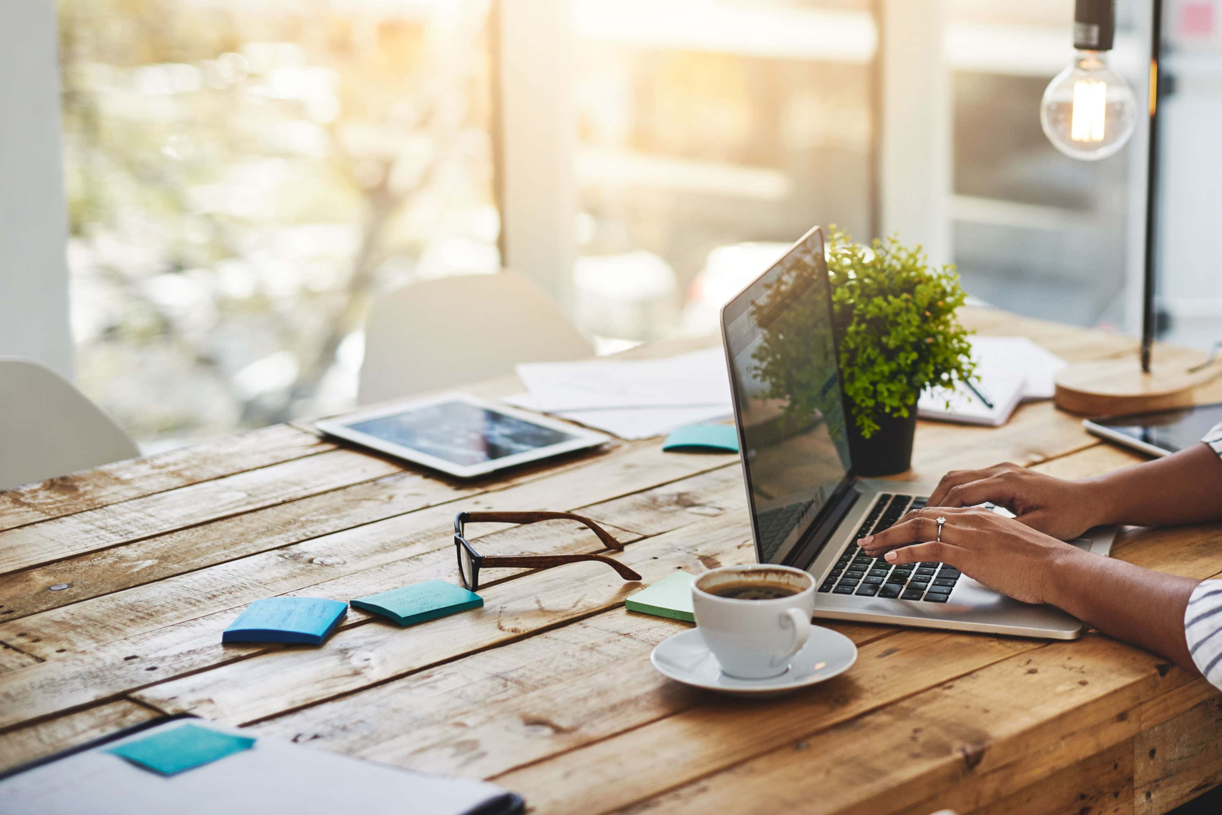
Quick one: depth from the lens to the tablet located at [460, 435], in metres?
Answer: 1.844 m.
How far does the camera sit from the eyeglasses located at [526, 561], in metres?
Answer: 1.455 m.
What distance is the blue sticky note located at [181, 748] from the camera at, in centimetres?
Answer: 118.1 cm.
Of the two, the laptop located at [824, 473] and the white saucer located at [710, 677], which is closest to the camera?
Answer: The white saucer.
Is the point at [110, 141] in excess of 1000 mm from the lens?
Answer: Yes.
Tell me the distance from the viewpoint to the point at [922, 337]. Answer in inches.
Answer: 64.6 in.
